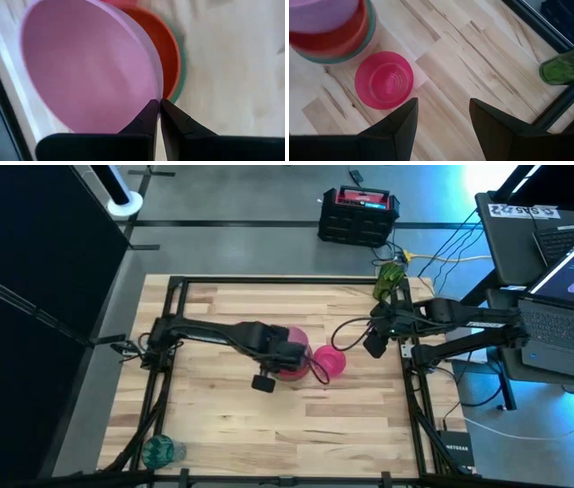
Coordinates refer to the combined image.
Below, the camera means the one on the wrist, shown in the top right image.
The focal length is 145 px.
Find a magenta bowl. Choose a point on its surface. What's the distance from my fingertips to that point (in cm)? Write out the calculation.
Where the fingertips would meet: at (444, 105), depth ≈ 10.9 cm
Magenta bowl: at (383, 79), depth ≈ 32.9 cm
Forward = object depth − fingertip depth = 32.9 − 10.9 = 22.0 cm
Right of the fingertips ≈ -11.8 cm
Down from the fingertips ≈ -2.1 cm
Total distance = √(forward² + right² + down²) = √(22.0² + (-11.8)² + (-2.1)²) = 25.1 cm
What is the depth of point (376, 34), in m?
0.303
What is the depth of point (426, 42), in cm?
34.7
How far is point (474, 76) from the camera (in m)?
0.333
